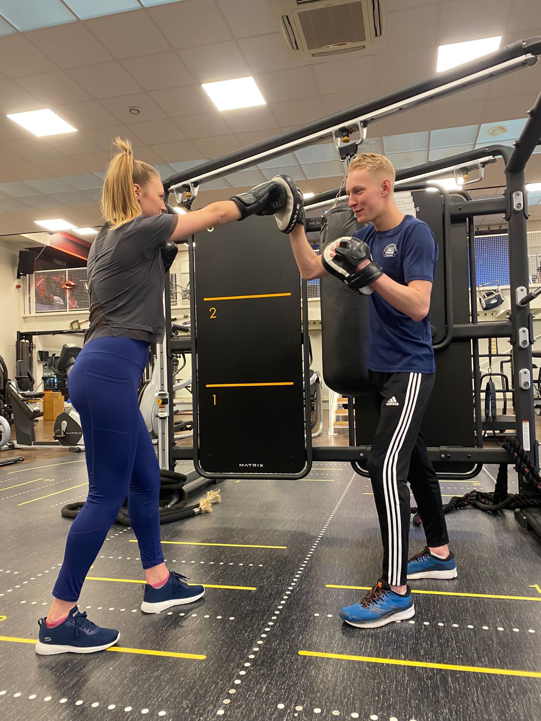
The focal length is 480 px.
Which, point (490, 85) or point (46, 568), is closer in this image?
point (46, 568)

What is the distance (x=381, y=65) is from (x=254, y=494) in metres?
4.32

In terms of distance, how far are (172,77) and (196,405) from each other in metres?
3.96

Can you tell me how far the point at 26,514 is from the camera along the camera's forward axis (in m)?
2.93

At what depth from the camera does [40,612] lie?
1.68 meters

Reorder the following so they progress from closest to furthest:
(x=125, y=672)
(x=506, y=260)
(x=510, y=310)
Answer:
(x=125, y=672), (x=510, y=310), (x=506, y=260)

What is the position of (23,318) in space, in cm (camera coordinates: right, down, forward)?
(-616, -105, 1200)

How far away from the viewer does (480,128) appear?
6.30 meters

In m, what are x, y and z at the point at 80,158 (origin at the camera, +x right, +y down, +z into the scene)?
(-2.70, -2.86, 6.83)

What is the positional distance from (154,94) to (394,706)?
579 centimetres

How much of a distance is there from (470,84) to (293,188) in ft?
3.02

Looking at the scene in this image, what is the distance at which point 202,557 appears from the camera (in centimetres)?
215

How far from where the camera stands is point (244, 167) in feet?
8.16

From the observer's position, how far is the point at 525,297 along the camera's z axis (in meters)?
2.27

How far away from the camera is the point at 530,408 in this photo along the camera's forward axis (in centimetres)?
231

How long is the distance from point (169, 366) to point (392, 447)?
1747 millimetres

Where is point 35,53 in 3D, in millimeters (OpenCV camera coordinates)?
(-2226, -2907, 4566)

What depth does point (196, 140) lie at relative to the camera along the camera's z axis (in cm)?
639

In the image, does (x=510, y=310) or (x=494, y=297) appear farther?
(x=494, y=297)

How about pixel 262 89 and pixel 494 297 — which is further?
pixel 494 297

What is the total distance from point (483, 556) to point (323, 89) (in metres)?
4.95

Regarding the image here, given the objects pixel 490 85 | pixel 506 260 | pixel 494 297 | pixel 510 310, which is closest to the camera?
pixel 510 310

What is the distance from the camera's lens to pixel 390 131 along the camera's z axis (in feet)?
20.4
